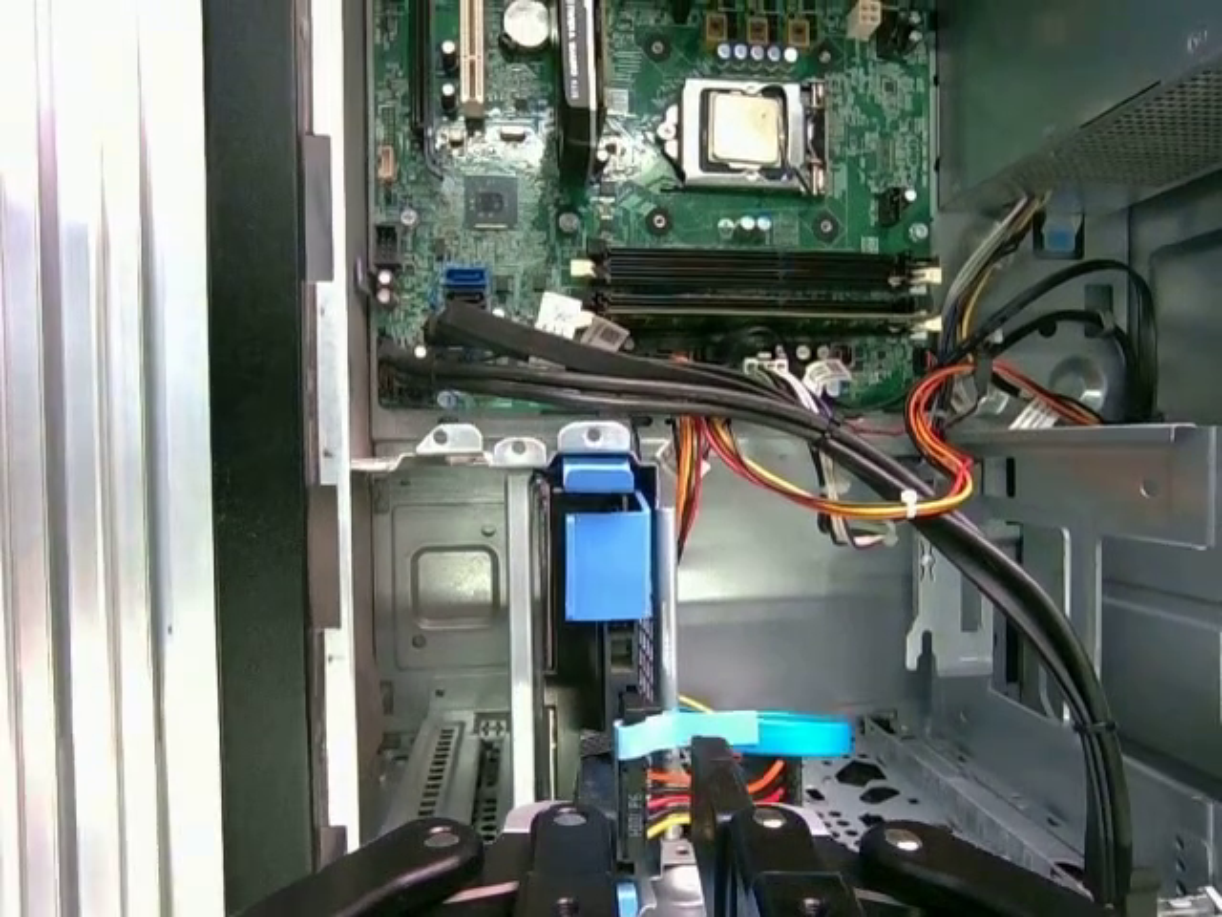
Looking at the gripper camera image, is the square silver chip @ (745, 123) wider than 6.2 centimeters? Reply YES or NO.
=> NO.
What 3D move in camera directions (left/right, up/down, forward/back) takes the motherboard @ (646, 176) to the position of the square silver chip @ (745, 123)? A rough figure will do.
=> Right 4 centimeters; up 2 centimeters; back 0 centimeters.
